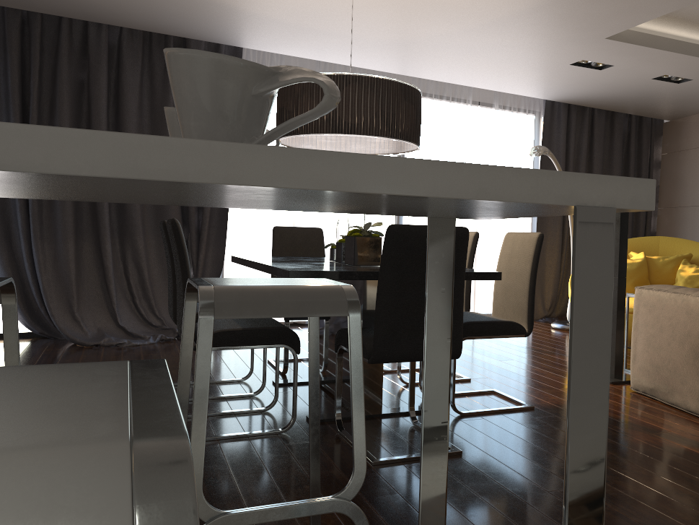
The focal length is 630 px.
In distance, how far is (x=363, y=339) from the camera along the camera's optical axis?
8.76ft

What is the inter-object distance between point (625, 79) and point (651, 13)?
5.91 feet

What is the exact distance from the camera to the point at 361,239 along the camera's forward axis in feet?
10.6

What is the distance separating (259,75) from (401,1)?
12.6ft

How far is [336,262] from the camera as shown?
359cm

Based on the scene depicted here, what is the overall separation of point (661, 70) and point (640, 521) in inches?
185

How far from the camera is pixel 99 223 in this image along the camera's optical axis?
5314mm

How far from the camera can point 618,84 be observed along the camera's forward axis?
19.9ft

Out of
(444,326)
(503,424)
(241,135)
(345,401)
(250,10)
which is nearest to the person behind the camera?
(241,135)

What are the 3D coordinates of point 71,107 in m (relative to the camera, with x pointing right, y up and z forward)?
(-2.19, 1.23, 5.27)

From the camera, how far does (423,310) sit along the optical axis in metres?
2.58

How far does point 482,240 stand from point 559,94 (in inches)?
71.6

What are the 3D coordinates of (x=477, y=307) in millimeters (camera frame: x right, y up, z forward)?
(1486, -527, 7253)

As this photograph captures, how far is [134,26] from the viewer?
514 centimetres

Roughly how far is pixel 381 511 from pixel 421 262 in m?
0.95

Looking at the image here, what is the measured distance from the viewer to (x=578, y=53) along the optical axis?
5.15m

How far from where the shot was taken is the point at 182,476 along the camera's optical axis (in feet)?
1.11

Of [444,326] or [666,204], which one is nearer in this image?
[444,326]

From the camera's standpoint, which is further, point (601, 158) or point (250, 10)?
point (601, 158)

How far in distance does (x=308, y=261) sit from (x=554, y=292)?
4464mm

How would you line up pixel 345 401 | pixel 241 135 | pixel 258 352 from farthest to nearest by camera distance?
pixel 258 352
pixel 345 401
pixel 241 135

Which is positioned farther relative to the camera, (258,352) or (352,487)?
(258,352)

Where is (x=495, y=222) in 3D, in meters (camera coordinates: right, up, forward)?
(1.71, 0.46, 7.28)
